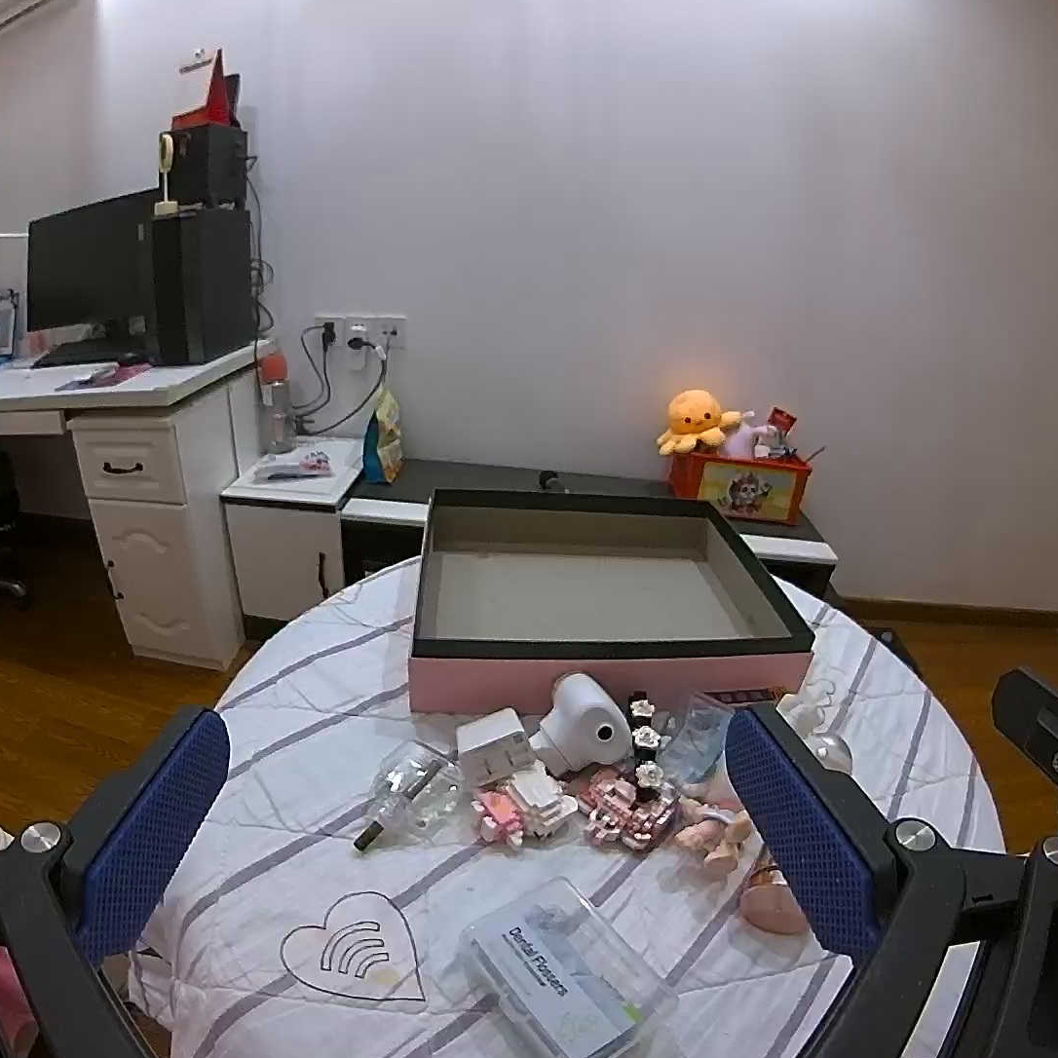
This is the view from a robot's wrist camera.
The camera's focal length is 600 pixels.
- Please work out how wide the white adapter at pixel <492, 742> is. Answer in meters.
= 0.041
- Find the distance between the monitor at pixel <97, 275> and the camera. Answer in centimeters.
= 133.1
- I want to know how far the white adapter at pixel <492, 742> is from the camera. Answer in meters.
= 0.315
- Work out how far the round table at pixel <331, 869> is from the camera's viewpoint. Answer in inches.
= 10.7
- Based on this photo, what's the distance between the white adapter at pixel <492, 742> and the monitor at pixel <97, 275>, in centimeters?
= 168.9
